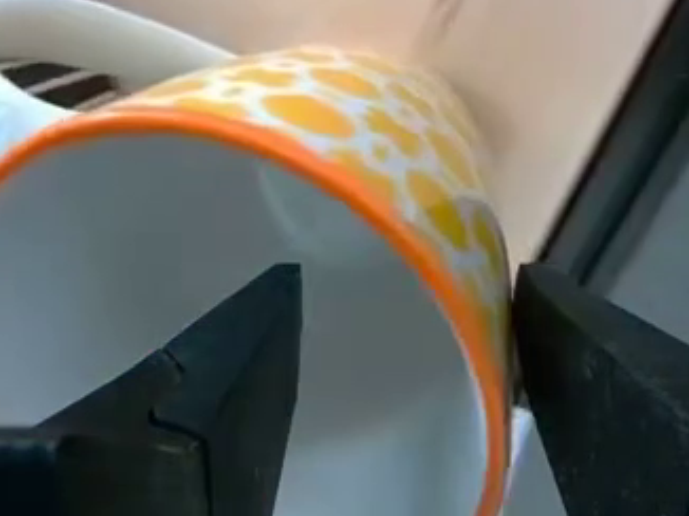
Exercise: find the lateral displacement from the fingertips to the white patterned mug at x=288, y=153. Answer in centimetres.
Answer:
left 1.8 cm
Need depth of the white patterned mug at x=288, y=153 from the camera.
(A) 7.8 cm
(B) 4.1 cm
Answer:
A
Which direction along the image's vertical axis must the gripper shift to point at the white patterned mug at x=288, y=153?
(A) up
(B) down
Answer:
A
